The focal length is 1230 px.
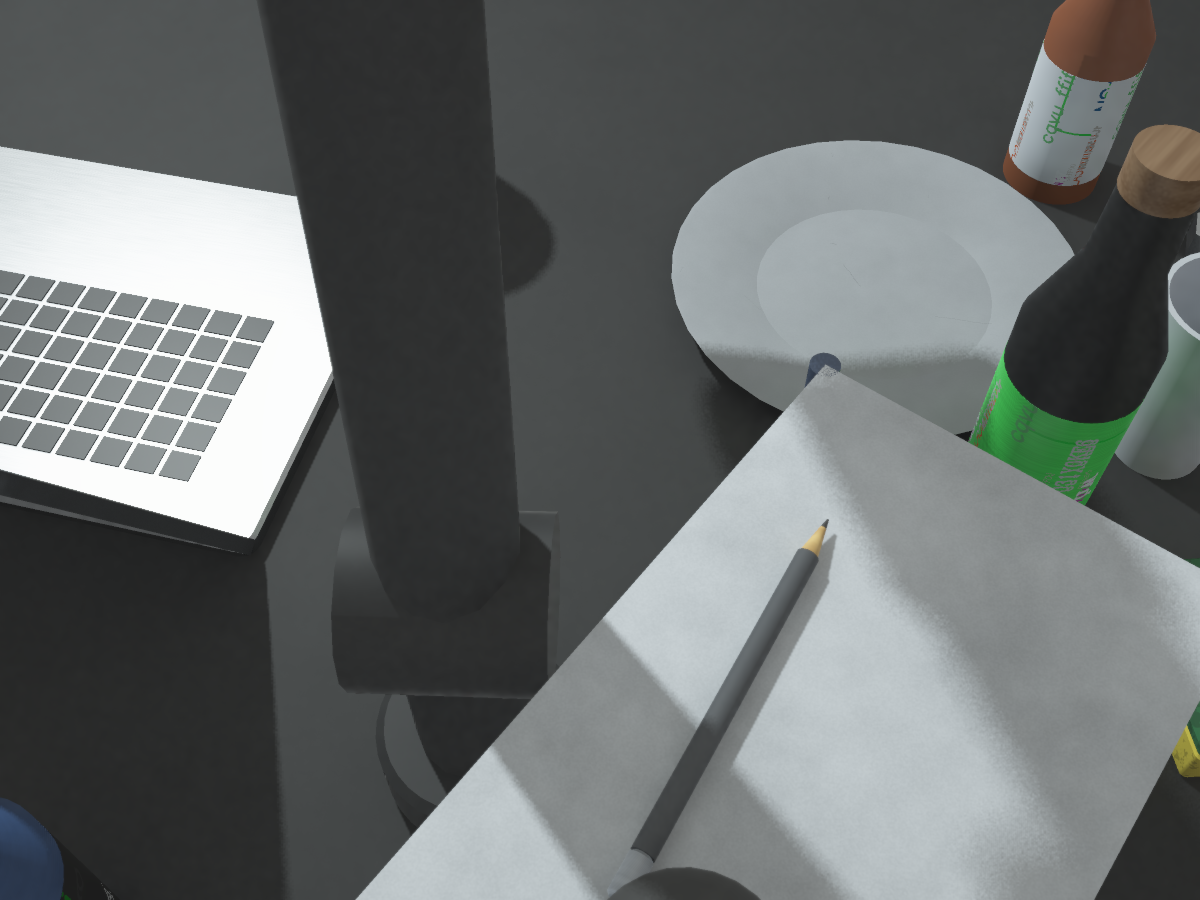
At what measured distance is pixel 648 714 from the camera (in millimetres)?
379

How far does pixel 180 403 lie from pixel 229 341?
0.155 ft

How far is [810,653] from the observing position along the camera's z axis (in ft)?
1.28

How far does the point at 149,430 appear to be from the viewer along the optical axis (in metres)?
0.64

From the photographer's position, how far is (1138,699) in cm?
38.1

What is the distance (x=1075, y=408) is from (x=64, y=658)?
461 mm

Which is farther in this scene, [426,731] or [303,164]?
[426,731]

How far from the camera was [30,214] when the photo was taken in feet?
2.41

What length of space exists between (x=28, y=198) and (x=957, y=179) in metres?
0.56

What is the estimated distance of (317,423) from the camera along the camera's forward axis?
649 millimetres

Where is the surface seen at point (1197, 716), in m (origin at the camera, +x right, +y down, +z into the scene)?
(0.253, 0.113, 0.523)

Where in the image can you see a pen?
(719, 716)

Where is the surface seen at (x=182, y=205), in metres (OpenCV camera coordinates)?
(-0.249, -0.146, 0.737)

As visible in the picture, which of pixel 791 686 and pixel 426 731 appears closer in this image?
pixel 791 686

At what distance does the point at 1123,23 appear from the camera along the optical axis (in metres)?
0.66

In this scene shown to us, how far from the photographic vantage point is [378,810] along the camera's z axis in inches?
20.82

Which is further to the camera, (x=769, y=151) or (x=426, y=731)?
(x=769, y=151)

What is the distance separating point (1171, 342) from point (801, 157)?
0.27m
